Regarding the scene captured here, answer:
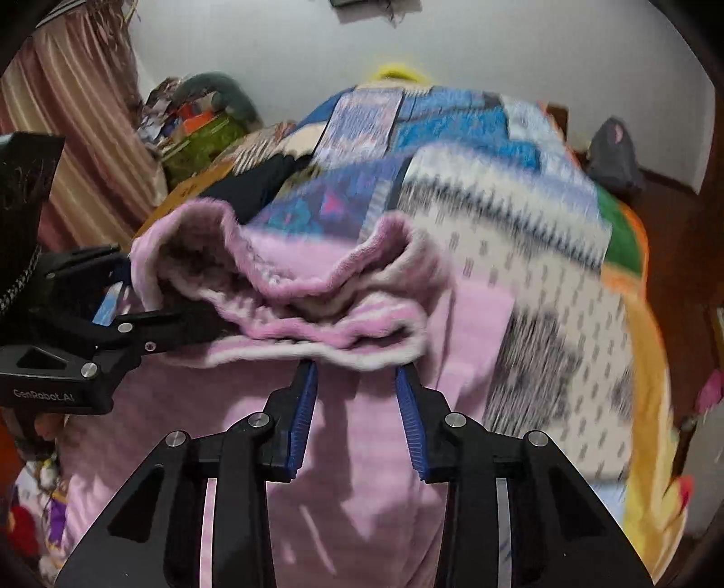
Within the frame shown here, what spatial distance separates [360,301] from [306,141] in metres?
0.59

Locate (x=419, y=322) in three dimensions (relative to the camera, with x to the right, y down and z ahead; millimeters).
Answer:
(28, 9, 118)

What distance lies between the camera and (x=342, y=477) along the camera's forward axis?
11.7cm

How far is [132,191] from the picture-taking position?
4.146 feet

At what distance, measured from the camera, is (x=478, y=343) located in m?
0.15

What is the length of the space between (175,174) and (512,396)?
6.595ft

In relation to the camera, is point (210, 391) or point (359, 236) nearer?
point (210, 391)

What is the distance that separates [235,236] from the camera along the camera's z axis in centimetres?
11.5

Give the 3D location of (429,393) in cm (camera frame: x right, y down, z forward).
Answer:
(2.7, 3.3, 9.4)

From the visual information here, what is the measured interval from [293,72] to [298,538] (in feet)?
5.91

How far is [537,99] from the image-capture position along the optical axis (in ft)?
3.00

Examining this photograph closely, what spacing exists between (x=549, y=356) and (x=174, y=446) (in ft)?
0.70

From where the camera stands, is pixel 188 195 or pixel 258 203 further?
pixel 188 195

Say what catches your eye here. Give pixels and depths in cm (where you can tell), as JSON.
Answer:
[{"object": "pants", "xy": [316, 289], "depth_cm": 12.1}, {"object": "striped curtain", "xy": [81, 113]}]

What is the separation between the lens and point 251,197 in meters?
0.37

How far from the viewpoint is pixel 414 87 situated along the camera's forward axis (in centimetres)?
56.9

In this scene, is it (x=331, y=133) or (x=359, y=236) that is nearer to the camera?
(x=359, y=236)

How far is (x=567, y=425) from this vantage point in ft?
0.45
